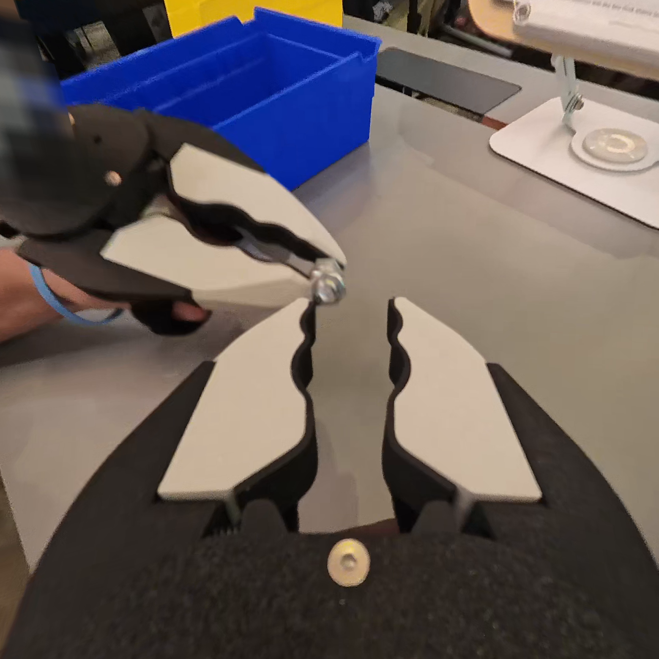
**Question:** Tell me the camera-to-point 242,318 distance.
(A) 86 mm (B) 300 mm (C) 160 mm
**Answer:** B

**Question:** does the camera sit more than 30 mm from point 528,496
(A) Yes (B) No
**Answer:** A

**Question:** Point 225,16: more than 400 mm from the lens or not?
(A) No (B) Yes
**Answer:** B

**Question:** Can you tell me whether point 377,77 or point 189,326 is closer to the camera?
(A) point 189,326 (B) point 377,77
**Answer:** A

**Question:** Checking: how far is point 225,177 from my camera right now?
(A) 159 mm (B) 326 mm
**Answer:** A

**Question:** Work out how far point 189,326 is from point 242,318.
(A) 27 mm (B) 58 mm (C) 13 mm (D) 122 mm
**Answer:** D

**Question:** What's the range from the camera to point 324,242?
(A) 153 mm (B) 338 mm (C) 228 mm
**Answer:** A

